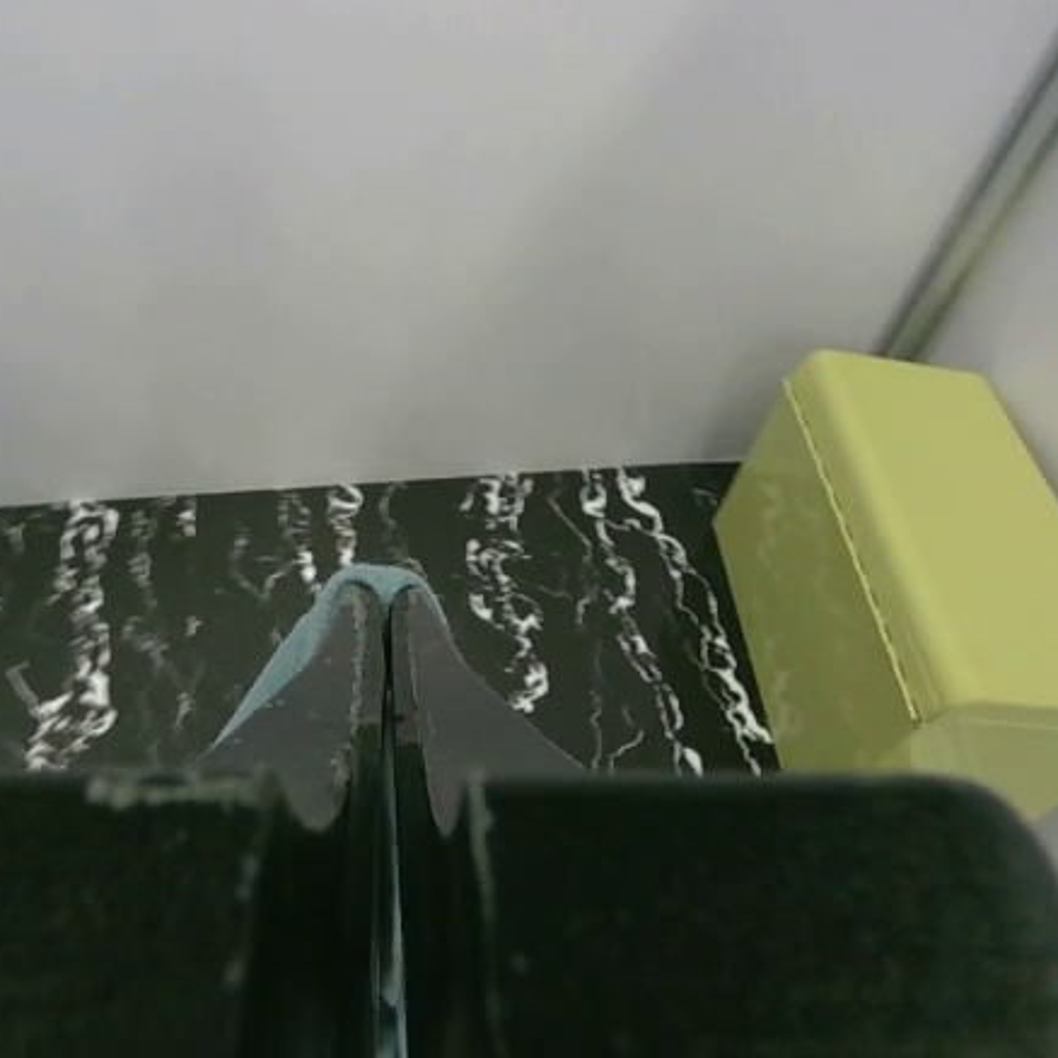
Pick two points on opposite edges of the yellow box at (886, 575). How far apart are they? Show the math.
Physical size ~ 31.7 cm
Edges: (780, 397), (1029, 814)
Apparent size = sqrt((1029 - 780)**2 + (814 - 397)**2) = 486 px
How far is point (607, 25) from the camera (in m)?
0.54
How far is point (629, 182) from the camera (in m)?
0.62
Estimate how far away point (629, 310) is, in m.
0.71
